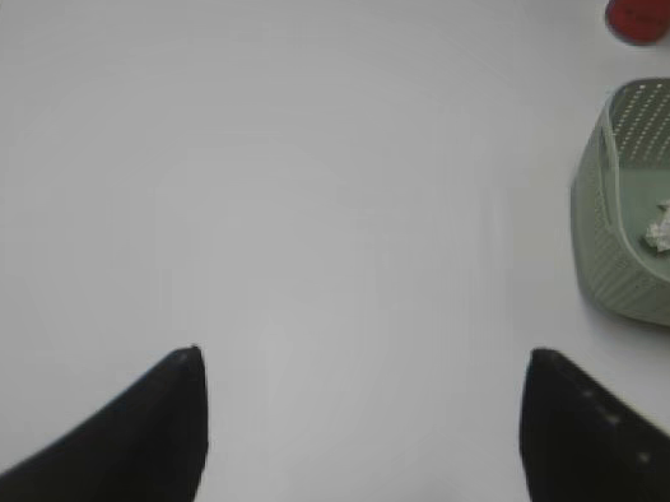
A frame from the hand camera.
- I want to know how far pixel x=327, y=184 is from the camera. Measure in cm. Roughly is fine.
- 46 cm
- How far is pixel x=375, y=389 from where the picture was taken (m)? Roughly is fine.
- 0.40 m
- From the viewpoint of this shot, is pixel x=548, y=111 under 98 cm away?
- yes
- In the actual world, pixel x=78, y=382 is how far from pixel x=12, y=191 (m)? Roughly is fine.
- 0.16 m
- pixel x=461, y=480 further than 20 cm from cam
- yes
